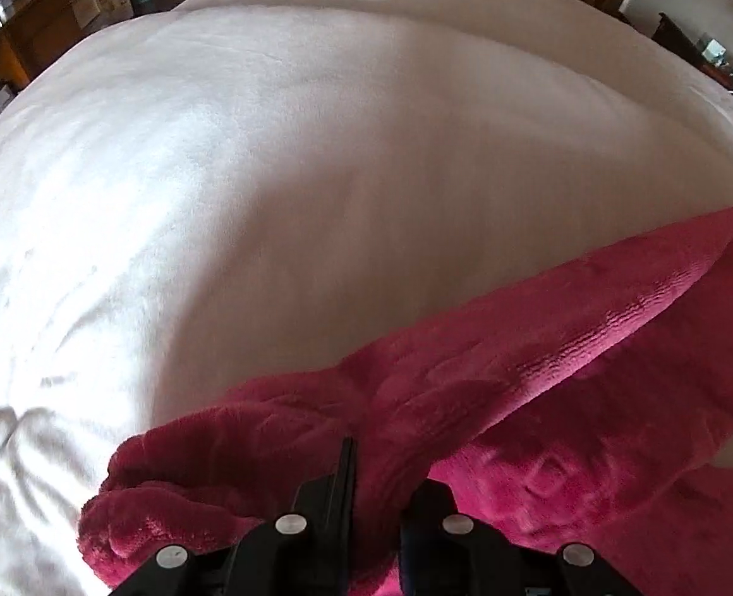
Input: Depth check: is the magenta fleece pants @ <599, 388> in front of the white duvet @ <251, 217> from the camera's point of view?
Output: Yes
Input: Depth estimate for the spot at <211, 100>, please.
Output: 29.3 centimetres, roughly.
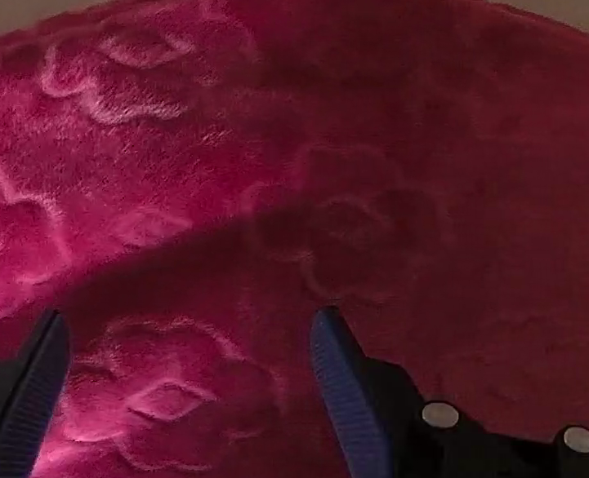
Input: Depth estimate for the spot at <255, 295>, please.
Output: 22.1 centimetres, roughly.
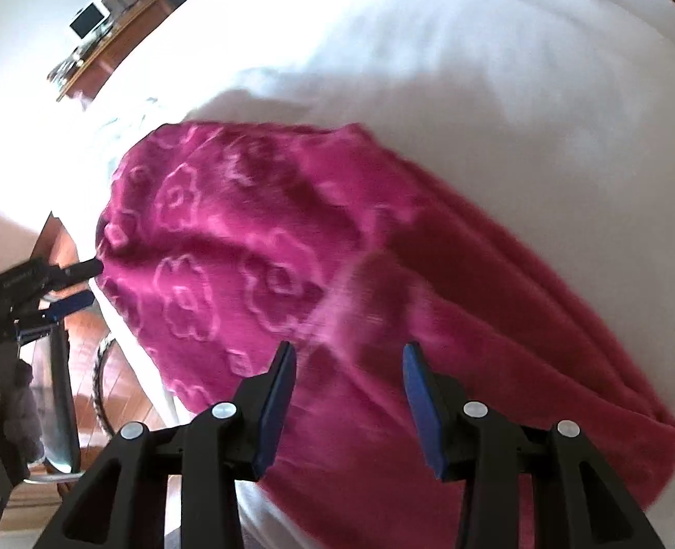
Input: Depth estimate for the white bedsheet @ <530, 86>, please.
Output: 19.3 centimetres, roughly.
